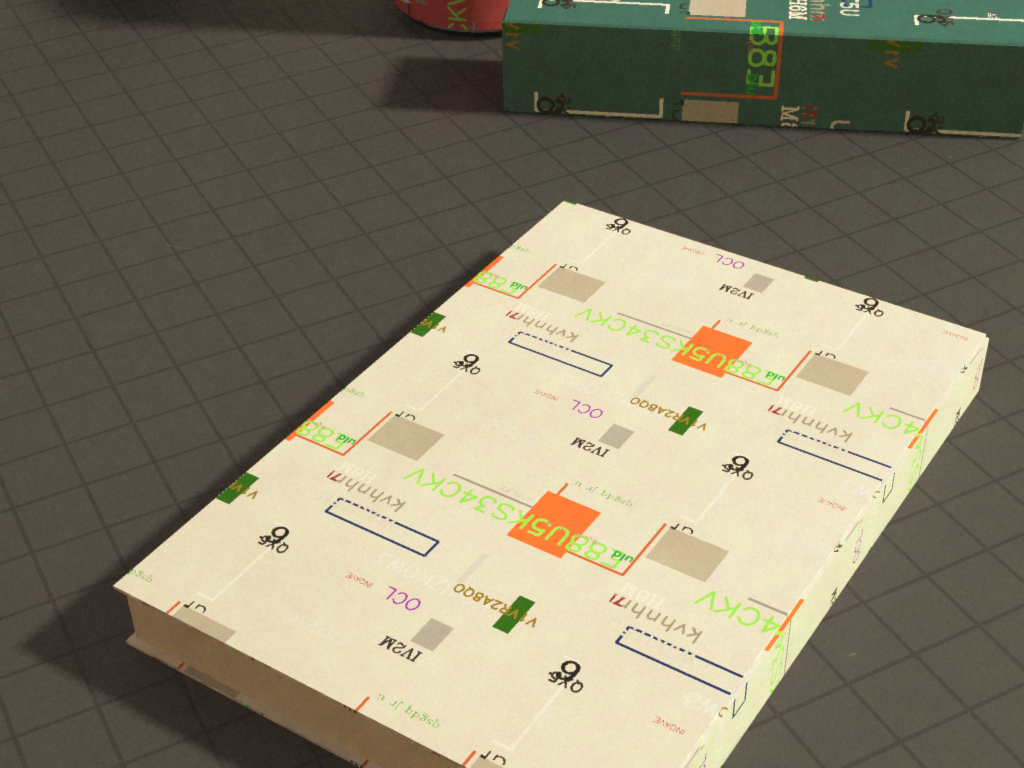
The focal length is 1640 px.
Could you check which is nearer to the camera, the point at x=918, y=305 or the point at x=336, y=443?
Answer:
the point at x=336, y=443
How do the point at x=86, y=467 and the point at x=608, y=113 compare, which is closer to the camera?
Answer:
the point at x=86, y=467
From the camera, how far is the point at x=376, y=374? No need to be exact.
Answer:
0.44m
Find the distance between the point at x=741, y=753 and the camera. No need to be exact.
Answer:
0.36m
